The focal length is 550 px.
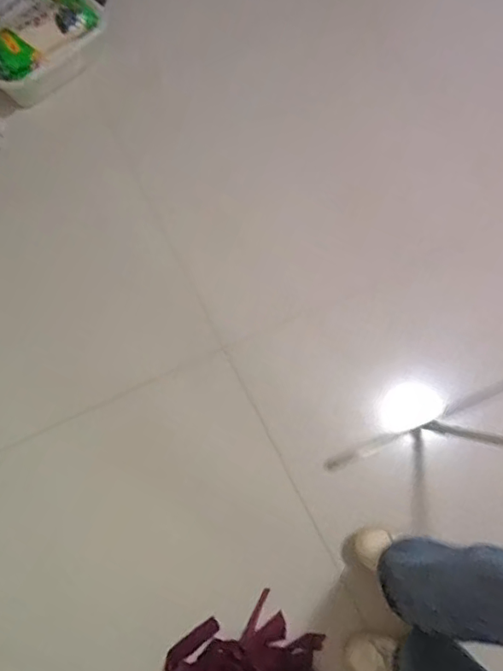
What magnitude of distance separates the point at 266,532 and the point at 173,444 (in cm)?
27.8

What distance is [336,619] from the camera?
1.073 metres

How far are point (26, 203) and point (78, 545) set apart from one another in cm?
91.8

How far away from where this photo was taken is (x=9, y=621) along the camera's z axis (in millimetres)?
1071

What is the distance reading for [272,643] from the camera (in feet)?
3.397

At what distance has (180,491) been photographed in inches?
46.69

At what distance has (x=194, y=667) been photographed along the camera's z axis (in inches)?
39.11

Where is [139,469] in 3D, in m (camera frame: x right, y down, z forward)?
(-0.251, 0.301, 1.189)

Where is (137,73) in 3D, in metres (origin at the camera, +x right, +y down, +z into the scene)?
(-0.316, -0.705, 1.566)

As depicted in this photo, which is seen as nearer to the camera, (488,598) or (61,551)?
(488,598)

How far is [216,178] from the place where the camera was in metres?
1.517

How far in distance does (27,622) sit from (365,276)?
1.198 meters

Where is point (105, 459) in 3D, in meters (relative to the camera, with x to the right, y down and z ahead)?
(-0.325, 0.278, 1.180)

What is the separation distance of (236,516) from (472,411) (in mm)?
597

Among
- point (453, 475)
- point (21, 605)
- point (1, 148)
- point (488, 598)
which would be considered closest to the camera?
point (488, 598)

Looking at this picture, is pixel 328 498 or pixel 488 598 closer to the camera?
pixel 488 598

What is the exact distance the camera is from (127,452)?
1190mm

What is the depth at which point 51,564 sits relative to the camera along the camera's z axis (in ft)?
3.705

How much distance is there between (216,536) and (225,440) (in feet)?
0.695

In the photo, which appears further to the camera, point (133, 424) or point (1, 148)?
point (1, 148)

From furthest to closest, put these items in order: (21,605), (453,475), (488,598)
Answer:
(453,475) > (21,605) > (488,598)

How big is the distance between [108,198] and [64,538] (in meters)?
0.907

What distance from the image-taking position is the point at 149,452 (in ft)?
3.912
